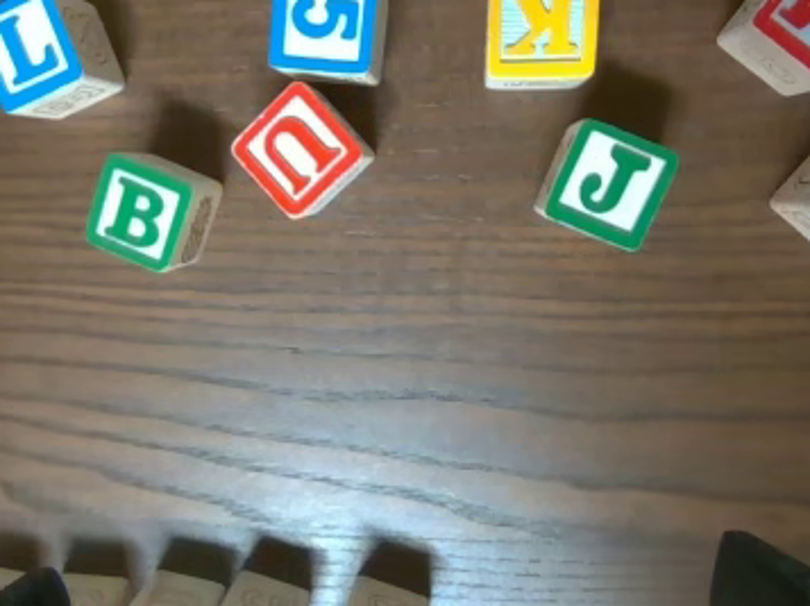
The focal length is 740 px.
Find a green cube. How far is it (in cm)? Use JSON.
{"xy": [611, 175], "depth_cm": 21.0}
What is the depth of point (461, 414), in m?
0.26
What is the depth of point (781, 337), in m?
0.24
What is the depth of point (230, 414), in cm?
27.4
